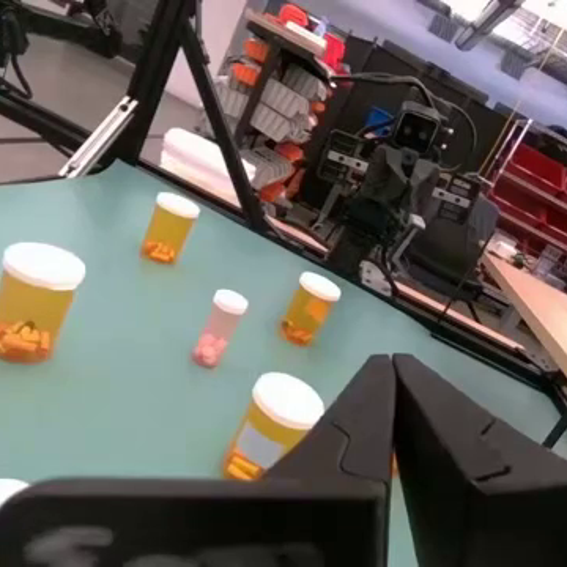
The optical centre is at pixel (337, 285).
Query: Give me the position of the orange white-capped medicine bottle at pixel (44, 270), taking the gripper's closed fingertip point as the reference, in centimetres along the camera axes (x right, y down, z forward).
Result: (-18.8, -2.8, 19.4)
